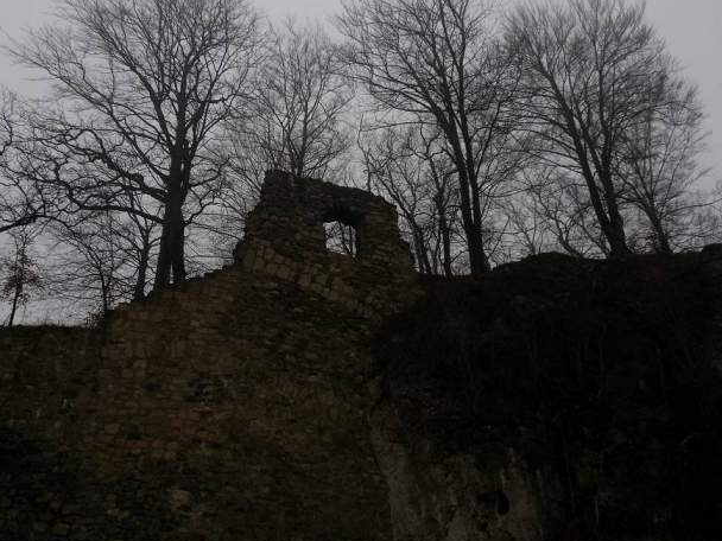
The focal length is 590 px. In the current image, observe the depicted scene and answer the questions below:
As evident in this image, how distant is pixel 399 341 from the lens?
27.0 ft

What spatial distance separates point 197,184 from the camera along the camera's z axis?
44.0ft

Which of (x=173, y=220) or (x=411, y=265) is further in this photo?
(x=173, y=220)

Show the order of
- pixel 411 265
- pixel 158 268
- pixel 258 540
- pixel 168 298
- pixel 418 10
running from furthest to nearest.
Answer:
1. pixel 418 10
2. pixel 158 268
3. pixel 411 265
4. pixel 168 298
5. pixel 258 540

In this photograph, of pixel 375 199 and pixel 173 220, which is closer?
pixel 375 199

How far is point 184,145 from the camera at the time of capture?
1344 cm

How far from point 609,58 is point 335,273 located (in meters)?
10.2

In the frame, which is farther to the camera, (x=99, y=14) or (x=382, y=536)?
(x=99, y=14)

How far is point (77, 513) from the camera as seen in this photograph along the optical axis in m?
5.97

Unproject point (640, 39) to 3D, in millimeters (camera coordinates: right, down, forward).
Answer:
(6817, -5633, 14510)

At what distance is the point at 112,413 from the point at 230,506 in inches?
67.2

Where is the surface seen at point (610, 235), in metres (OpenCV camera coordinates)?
(5.45, -0.76, 12.95)

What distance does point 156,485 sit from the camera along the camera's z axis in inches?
250

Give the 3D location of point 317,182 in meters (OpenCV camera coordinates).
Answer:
(-0.70, -1.42, 9.42)

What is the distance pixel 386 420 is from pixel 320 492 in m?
1.26

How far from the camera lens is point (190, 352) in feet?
24.0

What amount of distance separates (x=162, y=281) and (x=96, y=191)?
2.29 m

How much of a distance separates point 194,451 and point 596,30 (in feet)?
45.6

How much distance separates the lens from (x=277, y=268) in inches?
331

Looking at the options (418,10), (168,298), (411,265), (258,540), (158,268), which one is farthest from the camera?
(418,10)

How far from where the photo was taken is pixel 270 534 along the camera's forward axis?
6438 mm

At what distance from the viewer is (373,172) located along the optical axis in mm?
17054

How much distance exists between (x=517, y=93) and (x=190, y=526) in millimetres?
12015
